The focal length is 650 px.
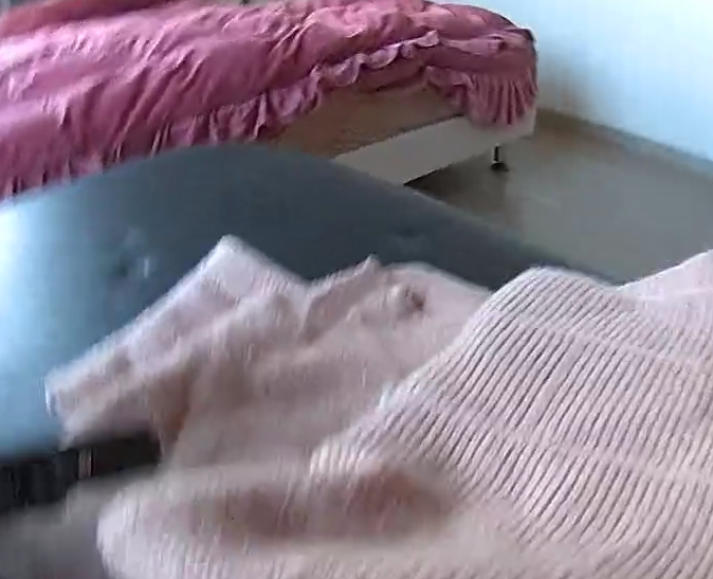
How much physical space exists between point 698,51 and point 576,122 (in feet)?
2.044

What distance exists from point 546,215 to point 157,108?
3.730 ft

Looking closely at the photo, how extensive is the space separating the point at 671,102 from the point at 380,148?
1371 mm

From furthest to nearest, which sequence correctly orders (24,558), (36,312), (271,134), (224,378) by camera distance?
(271,134)
(36,312)
(224,378)
(24,558)

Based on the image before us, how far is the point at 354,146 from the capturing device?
142.4 cm

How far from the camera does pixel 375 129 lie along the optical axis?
144.6 cm

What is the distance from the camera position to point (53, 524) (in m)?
0.207

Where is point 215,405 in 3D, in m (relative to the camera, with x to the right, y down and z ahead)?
(-0.056, 0.045, 0.253)

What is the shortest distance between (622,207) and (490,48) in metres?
0.619

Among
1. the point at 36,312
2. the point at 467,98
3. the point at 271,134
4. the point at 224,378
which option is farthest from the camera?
the point at 467,98

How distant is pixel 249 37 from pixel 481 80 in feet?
2.256

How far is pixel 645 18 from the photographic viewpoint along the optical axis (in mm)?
2127

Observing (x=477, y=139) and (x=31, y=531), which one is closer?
(x=31, y=531)

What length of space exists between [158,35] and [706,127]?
6.143ft

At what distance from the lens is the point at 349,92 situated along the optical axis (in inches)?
52.35

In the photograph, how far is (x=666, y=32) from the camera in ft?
6.870

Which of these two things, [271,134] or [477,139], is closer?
[271,134]

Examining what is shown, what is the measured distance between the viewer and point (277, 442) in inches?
9.22

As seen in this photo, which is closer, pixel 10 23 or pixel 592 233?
pixel 592 233

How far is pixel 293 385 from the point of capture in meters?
0.259

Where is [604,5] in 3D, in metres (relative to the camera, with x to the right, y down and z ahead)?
(0.908, -1.132, 2.217)

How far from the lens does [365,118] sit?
4.627 feet

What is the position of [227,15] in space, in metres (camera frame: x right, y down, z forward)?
(-0.318, -0.707, 1.536)
